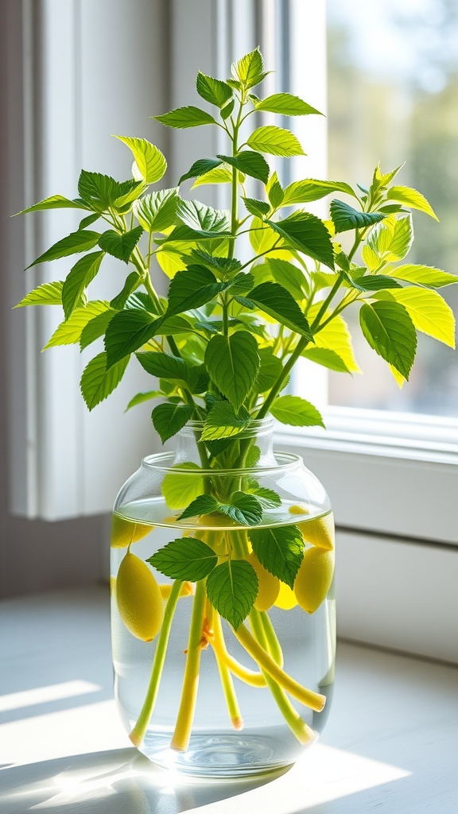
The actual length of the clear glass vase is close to 0.22m.
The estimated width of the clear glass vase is 0.14m.
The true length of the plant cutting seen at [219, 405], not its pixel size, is 0.45m.
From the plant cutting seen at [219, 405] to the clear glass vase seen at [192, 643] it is 0.15m.
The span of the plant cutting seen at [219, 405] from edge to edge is 0.23m.
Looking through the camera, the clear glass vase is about 0.93m away.
